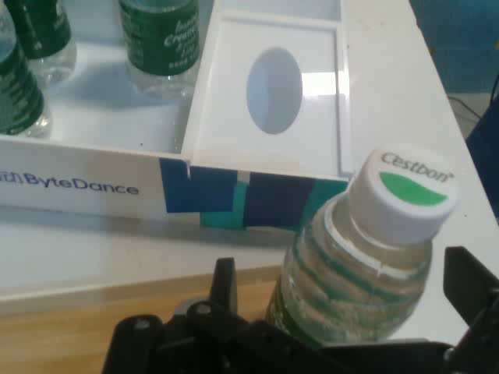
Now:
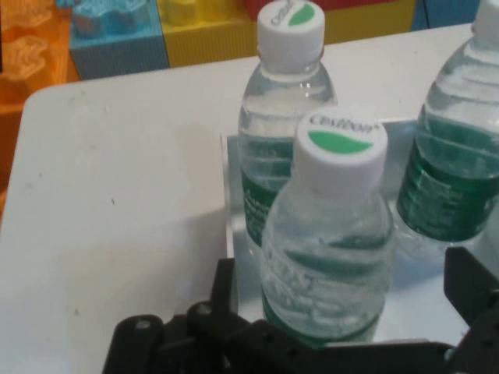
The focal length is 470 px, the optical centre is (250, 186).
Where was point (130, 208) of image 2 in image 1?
out of view
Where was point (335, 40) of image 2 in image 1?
out of view
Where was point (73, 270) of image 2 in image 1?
out of view
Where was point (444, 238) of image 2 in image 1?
[146, 70]
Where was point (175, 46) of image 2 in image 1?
out of view
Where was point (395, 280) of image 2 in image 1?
[116, 103]
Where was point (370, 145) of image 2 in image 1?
moved
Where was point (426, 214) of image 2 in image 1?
[129, 45]
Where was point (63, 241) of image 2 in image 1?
out of view
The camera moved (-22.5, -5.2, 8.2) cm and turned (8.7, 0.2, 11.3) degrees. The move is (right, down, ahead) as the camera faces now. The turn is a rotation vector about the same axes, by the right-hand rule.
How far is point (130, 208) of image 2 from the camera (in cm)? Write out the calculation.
Same point in image 1: out of view, so can't triangulate
Depth ≈ 39.1 cm
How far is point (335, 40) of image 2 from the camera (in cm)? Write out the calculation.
Same point in image 1: out of view, so can't triangulate
Depth ≈ 85.1 cm
